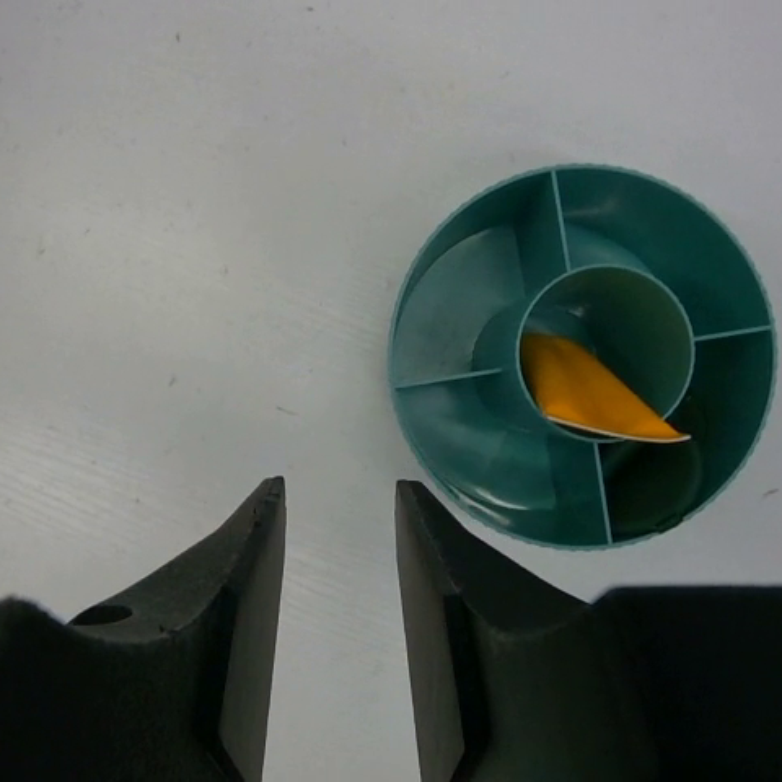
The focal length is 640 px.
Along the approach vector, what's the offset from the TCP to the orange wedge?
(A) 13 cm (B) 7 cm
(B) 7 cm
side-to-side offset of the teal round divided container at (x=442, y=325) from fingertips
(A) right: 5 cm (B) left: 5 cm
(A) right: 5 cm
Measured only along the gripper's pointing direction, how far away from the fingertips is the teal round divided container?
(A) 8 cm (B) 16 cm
(B) 16 cm
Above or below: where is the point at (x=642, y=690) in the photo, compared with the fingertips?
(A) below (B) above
(A) below
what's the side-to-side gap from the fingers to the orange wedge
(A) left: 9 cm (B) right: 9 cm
(B) right: 9 cm
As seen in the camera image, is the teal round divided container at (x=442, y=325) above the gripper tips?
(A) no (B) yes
(B) yes
